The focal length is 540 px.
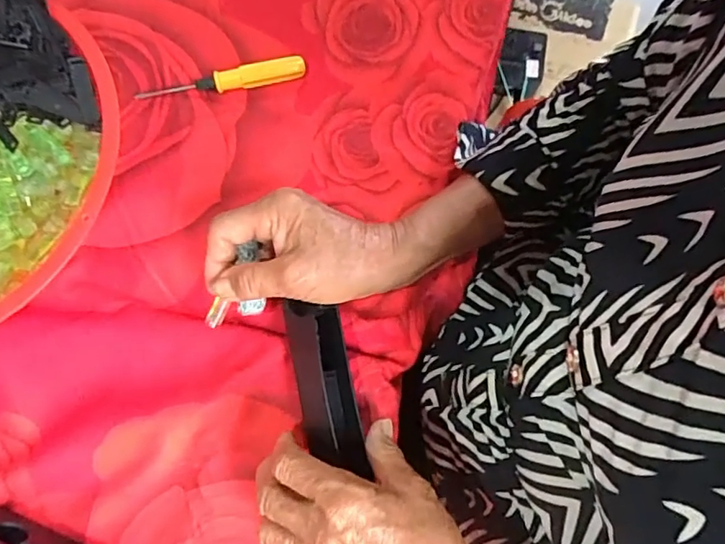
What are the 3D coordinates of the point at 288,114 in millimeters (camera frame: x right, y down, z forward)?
(-56, -119, 409)

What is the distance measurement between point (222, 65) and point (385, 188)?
0.159m

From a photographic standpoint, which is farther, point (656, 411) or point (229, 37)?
point (229, 37)

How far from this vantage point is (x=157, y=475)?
1.108 ft

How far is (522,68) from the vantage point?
2.422ft

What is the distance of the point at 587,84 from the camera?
34.0 centimetres

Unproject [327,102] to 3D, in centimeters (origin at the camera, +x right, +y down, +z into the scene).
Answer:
(-2.7, -12.9, 41.3)

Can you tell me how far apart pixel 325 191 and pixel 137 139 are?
0.141m

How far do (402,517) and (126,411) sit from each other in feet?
0.610

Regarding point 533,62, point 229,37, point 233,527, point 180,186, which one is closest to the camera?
point 233,527

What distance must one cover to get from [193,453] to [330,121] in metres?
0.251

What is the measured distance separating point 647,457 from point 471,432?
6.60 inches

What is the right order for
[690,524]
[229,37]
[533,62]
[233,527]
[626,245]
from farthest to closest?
1. [533,62]
2. [229,37]
3. [233,527]
4. [626,245]
5. [690,524]

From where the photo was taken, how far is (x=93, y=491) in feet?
1.104

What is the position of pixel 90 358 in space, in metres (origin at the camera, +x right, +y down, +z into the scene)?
(-0.173, 0.055, 0.345)

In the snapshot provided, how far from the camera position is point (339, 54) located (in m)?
0.426

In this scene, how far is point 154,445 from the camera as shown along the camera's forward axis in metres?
0.337

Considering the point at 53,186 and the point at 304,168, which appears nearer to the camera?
the point at 53,186

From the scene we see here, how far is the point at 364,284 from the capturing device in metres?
0.311

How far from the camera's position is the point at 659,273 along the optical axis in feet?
0.753

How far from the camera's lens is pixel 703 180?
0.222 m

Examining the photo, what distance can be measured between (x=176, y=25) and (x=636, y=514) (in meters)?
0.440

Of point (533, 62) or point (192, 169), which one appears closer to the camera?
point (192, 169)
